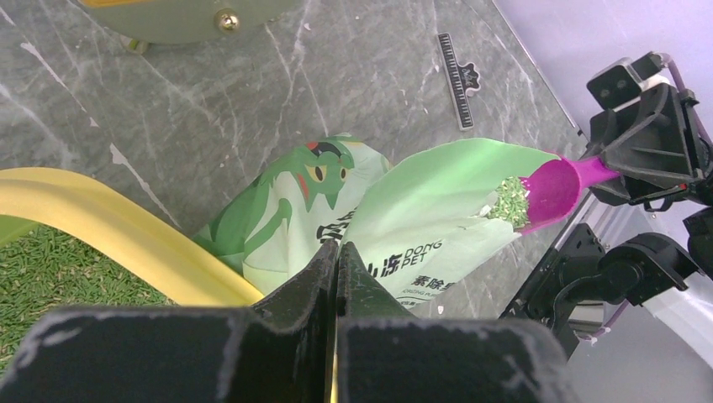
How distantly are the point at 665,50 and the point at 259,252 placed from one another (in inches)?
25.55

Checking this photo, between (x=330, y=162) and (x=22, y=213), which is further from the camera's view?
(x=330, y=162)

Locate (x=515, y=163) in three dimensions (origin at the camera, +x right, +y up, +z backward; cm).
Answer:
(7.2, 1.8, -16.3)

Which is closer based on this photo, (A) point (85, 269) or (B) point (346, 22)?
(A) point (85, 269)

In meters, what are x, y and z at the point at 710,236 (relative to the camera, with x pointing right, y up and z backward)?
(0.350, -0.032, -0.355)

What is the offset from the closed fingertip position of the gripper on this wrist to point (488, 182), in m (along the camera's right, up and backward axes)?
(0.067, 0.027, -0.017)

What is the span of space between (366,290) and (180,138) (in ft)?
1.099

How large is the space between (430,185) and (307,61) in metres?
0.336

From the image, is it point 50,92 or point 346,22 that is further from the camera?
point 346,22

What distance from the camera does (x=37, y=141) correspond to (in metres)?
0.312

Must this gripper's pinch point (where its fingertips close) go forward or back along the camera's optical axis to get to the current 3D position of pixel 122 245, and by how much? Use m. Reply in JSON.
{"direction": "forward", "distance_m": 0.054}

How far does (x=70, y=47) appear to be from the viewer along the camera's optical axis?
0.335 metres

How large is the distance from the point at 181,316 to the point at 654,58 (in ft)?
1.587

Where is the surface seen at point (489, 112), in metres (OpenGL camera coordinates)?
(0.205, 0.140, -0.553)

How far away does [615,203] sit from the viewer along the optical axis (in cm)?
35.3

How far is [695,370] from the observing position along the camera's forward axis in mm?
642

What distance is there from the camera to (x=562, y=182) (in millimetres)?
290

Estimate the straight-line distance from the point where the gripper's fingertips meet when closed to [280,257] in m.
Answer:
0.109

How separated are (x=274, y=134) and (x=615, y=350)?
24.02 inches

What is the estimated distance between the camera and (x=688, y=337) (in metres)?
0.406

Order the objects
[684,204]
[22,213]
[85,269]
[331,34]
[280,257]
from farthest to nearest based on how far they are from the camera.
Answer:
[684,204] > [331,34] > [85,269] > [280,257] > [22,213]

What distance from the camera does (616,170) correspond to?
30.0 cm

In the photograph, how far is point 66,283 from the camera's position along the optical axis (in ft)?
0.940

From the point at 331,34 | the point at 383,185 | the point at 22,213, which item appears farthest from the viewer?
the point at 331,34

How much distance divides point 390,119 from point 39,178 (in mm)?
360

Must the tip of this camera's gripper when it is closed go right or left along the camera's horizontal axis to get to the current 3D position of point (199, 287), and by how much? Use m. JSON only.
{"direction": "left", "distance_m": 0.088}

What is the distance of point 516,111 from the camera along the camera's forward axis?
1.901 feet
